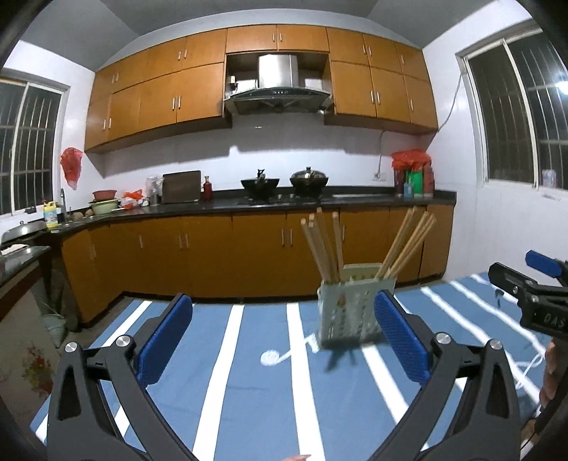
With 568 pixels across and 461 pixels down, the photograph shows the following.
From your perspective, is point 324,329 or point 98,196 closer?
point 324,329

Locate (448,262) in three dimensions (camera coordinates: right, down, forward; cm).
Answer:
(163.2, 32.0, 169.1)

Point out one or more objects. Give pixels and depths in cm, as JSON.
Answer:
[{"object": "pale green perforated utensil holder", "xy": [350, 314], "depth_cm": 35.0}, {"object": "blue-and-white striped tablecloth", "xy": [256, 390], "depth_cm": 27.3}, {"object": "wooden base cabinets", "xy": [213, 255], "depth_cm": 157.5}]

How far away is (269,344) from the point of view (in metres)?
0.387

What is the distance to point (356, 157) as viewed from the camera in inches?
80.34

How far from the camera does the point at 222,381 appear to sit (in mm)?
285

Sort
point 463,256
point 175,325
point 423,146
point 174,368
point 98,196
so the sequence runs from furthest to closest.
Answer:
point 423,146
point 98,196
point 463,256
point 174,368
point 175,325

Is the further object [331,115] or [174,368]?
[331,115]

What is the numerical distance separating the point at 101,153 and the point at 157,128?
3.357 ft

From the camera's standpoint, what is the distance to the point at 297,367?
32.3cm

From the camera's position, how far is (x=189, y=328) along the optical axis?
1.373 ft

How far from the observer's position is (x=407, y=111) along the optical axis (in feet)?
5.236

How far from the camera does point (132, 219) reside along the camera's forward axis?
1481 millimetres

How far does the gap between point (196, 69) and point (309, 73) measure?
44.33 inches

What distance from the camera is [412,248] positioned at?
31.5cm

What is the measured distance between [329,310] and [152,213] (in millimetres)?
1596

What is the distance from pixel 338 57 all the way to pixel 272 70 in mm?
611

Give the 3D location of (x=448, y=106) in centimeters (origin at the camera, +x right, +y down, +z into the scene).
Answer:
(158.3, -118.8, 138.9)
